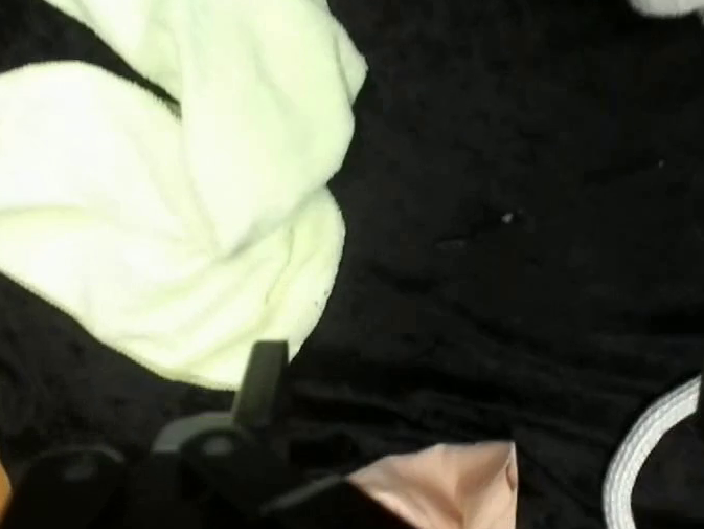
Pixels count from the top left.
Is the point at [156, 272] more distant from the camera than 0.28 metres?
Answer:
Yes.
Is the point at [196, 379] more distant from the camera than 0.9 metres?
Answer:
No.
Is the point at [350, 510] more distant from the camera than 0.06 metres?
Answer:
Yes.
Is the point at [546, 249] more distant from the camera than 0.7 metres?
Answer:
No.
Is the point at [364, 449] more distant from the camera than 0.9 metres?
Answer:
No.
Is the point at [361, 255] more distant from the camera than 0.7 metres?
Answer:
No.
